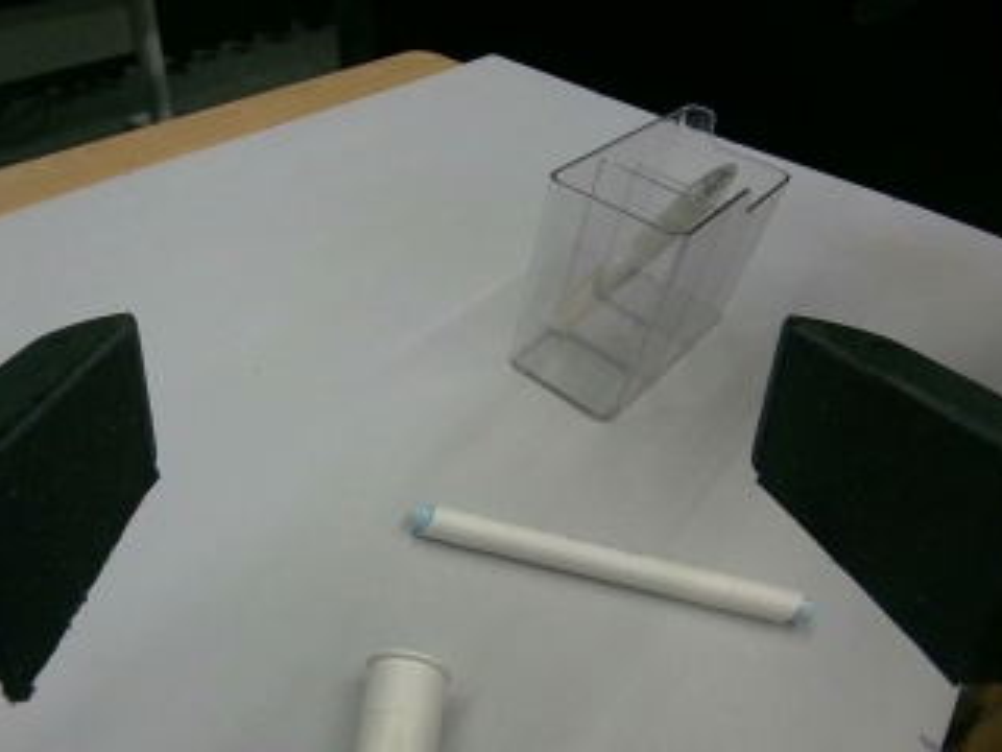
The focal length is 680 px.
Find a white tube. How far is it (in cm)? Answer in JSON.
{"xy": [699, 587], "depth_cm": 24.8}
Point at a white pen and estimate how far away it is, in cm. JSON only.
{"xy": [696, 198], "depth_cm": 24.1}
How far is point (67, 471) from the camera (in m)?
0.071
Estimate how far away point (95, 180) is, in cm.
48.3
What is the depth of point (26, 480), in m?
0.065
